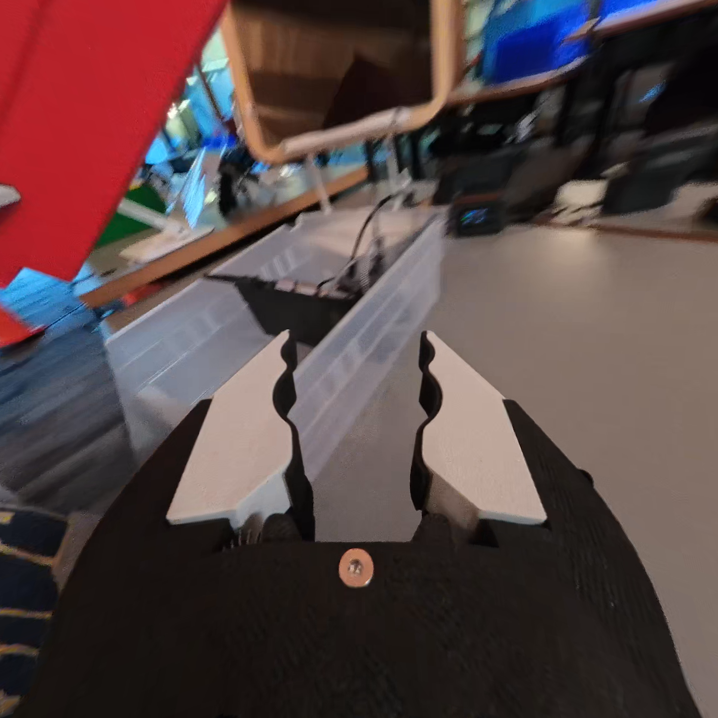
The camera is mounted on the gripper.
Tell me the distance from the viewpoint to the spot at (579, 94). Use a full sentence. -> Measured from the camera, the spot at (579, 94) is 47.3 inches away.
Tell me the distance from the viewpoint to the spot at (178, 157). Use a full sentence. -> Measured from the camera, the spot at (178, 157) is 156.8 inches away.
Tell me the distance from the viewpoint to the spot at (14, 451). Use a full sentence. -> Measured from the camera, the spot at (14, 451) is 60.4 inches away.
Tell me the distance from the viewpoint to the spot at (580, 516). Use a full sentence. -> Measured from the camera, the spot at (580, 516) is 2.4 inches away.
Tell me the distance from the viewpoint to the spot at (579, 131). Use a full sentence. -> Measured from the camera, the spot at (579, 131) is 72.4 inches away.
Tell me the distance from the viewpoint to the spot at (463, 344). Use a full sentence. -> Measured from the camera, the spot at (463, 344) is 12.0 inches away.
